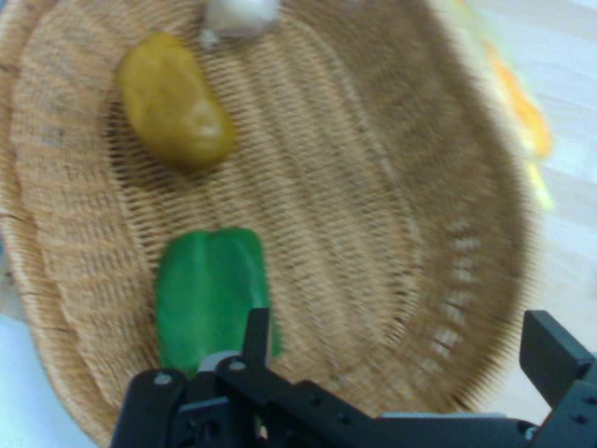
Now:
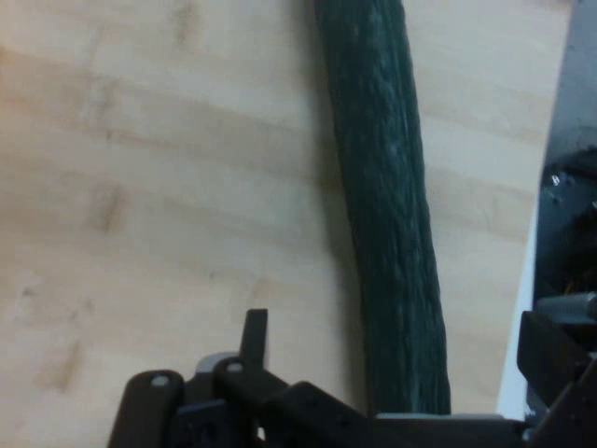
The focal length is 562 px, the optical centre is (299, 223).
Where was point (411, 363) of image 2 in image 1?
out of view
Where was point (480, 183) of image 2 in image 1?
out of view
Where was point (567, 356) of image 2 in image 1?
on the gripper
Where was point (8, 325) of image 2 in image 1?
hidden
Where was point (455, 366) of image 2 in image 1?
out of view
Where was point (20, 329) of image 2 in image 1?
hidden
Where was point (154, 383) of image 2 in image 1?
on the gripper
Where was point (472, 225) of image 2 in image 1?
out of view
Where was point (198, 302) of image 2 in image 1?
out of view
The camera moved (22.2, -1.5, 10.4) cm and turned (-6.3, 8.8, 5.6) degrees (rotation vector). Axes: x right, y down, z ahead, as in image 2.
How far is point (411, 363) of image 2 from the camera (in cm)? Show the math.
Same point in image 1: out of view, so can't triangulate
Estimated depth ≈ 23.5 cm
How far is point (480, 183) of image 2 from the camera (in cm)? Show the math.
Same point in image 1: out of view, so can't triangulate
Estimated depth ≈ 28.1 cm
